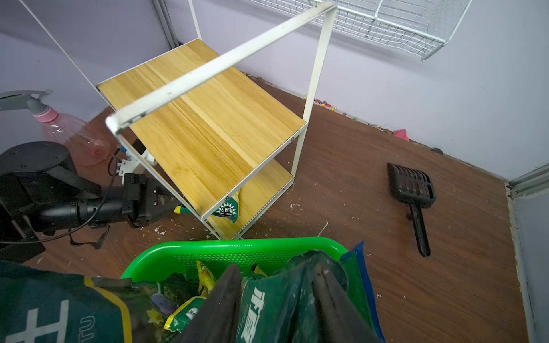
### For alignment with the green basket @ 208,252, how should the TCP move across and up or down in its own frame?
114 millimetres to the left / 174 millimetres down.

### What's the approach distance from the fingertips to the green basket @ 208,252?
Around 164 millimetres.

